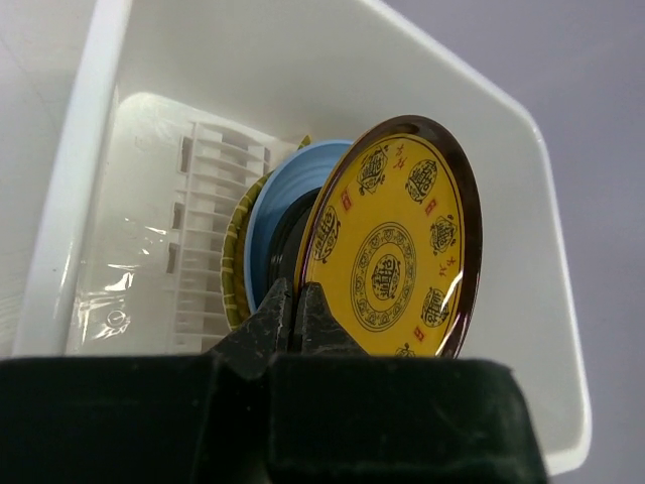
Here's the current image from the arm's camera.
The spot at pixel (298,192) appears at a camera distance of 280 mm.
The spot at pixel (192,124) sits 305 mm from the camera.
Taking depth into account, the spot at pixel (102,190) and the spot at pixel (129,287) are 67 mm apart.
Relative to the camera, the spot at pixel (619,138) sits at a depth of 347 mm.
